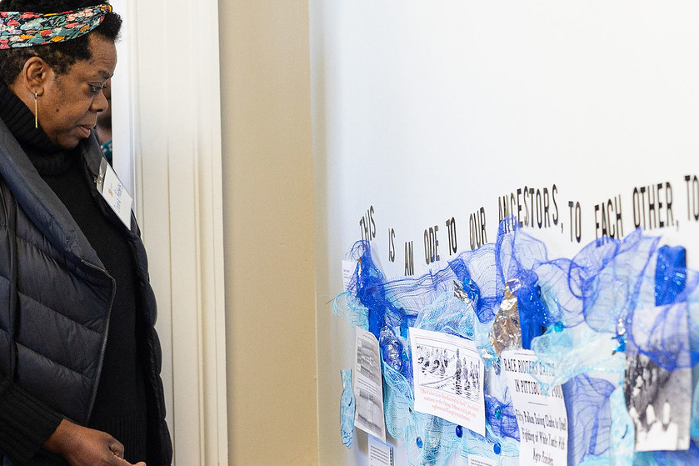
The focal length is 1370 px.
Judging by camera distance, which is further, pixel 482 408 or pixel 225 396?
pixel 225 396

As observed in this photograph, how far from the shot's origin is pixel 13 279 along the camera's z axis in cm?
219

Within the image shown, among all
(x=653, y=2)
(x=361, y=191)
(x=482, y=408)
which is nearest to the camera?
(x=653, y=2)

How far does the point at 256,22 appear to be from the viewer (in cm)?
265

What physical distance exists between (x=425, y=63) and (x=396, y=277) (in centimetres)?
36

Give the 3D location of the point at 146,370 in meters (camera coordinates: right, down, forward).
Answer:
(-0.34, 0.23, 2.41)

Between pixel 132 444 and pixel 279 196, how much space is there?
572mm

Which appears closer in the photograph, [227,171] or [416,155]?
[416,155]

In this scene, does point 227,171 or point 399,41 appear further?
point 227,171

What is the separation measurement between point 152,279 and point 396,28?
2.37 ft

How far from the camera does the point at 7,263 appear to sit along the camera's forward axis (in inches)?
86.1

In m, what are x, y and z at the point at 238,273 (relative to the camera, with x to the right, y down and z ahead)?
(-0.21, 0.08, 2.66)

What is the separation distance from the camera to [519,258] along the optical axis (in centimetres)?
181

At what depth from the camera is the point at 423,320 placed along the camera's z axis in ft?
6.89

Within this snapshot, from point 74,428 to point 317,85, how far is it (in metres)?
0.81

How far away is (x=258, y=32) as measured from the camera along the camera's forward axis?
265 cm

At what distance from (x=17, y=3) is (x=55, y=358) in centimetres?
56

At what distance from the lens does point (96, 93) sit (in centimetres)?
230

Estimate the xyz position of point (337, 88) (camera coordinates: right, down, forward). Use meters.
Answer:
(-0.02, -0.26, 2.51)

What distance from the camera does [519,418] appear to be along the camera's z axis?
1.76m

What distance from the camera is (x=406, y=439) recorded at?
2217 millimetres

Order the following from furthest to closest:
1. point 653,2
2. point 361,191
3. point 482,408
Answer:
point 361,191 → point 482,408 → point 653,2

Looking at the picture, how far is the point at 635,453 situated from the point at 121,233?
114cm
